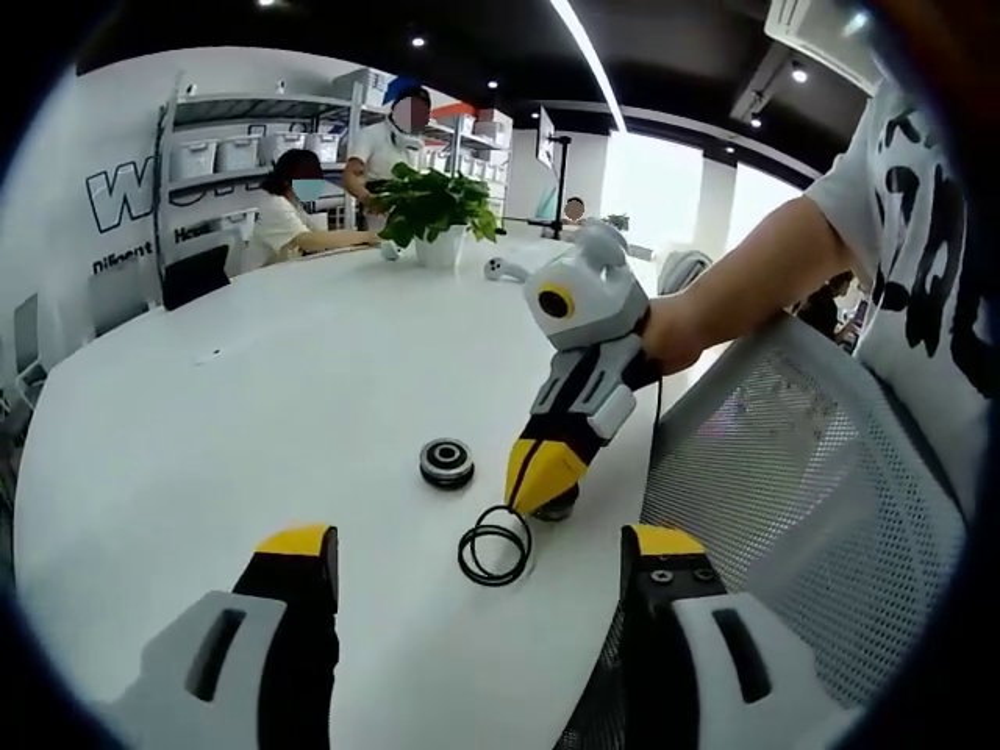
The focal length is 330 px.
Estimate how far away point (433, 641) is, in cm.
14.2
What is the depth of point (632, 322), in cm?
20.0
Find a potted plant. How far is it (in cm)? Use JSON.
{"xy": [438, 205], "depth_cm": 74.9}
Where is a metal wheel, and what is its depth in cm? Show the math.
Pixel: (447, 463)
Opposite edges: (419, 464), (474, 464)
Apparent span = 474 - 419 = 55 px
Actual span ≈ 4.2 cm
Distance = focal length × actual span / apparent span = 330 × 4.2 / 55 = 25.2 cm
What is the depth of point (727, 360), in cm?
28.3
